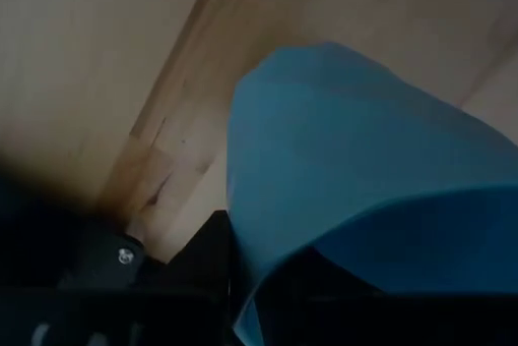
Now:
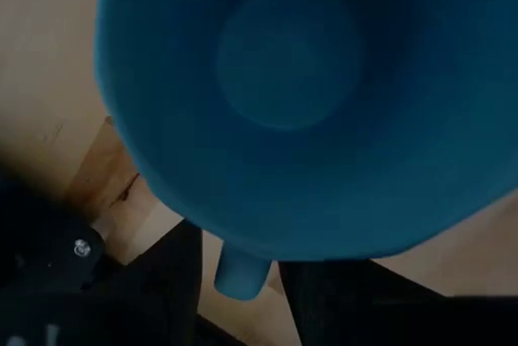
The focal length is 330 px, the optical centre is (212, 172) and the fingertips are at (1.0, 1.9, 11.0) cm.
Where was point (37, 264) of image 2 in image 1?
[81, 273]
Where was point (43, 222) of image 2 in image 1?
[83, 236]
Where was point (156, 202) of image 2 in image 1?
[186, 201]
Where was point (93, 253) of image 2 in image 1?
[137, 259]
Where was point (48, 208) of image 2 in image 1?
[86, 223]
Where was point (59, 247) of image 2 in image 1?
[98, 256]
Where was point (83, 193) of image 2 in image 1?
[113, 202]
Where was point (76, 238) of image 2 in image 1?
[119, 248]
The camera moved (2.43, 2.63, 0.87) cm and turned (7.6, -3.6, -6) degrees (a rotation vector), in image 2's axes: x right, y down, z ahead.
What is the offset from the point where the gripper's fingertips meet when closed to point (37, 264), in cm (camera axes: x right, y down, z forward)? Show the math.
Match in image 1: (81, 273)
Lens distortion: small
Without the rotation = (81, 273) rotated by (-7.6, 3.6, 6) degrees = (87, 306)
Parallax in x = 87 − 37 = 50 px
Pixels from centre = 87 − 212 = -125 px
Depth = (focal length × move right − pixels from centre × move ahead) ÷ parallax = (330 × 2.43 − (-125) × 0.87) ÷ 50 = (801.9 − (-108.75)) ÷ 50 = 910.65 ÷ 50 = 18.2 cm
Right of the camera ≈ -9.8 cm
Down from the camera ≈ 5.1 cm
From the fingertips = (right, down, depth) − fingertips = (-9.8, 5.1, 18.2) − (1.0, 1.9, 11.0) = (-10.8, 3.2, 7.2) cm
Between the fingers? no
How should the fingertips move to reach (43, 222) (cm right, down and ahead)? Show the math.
Match in image 1: (83, 236)
Lens distortion: small
Without the rotation = (83, 236) rotated by (-7.6, 3.6, 6) degrees = (94, 268)
Parallax in x = 94 − 43 = 51 px
Pixels from centre = 94 − 212 = -118 px
Depth = (focal length × move right − pixels from centre × move ahead) ÷ parallax = (330 × 2.43 − (-118) × 0.87) ÷ 51 = (801.9 − (-102.66)) ÷ 51 = 904.56 ÷ 51 = 17.7 cm
Right of the camera = (x − centre x) × depth ÷ focal length = (43 − 212) × 17.7 ÷ 330 = -9.1 cm
Down from the camera = (y − centre y) × depth ÷ focal length = (222 − 172) × 17.7 ÷ 330 = 2.7 cm
From the fingertips = (right, down, depth) − fingertips = (-9.1, 2.7, 17.7) − (1.0, 1.9, 11.0) = (-10.1, 0.8, 6.7) cm
Between the fingers? no
